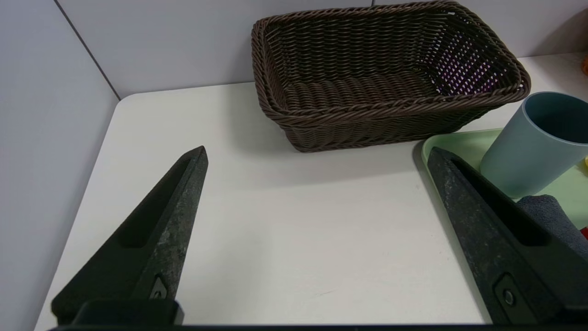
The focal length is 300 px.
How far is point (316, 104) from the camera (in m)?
0.432
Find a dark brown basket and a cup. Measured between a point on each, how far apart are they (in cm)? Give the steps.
Dark brown basket: pixel (378, 75), depth ~ 46.3 cm
Cup: pixel (539, 146), depth ~ 26.9 cm
Difference in the image plane ~ 15.3 cm
Depth difference = 46.3 - 26.9 = 19.4 cm
Distance = sqrt(difference in the image plane**2 + depth difference**2) = sqrt(15.3**2 + 19.4**2) = 24.7 cm
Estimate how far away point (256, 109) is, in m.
0.445
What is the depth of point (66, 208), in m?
0.348
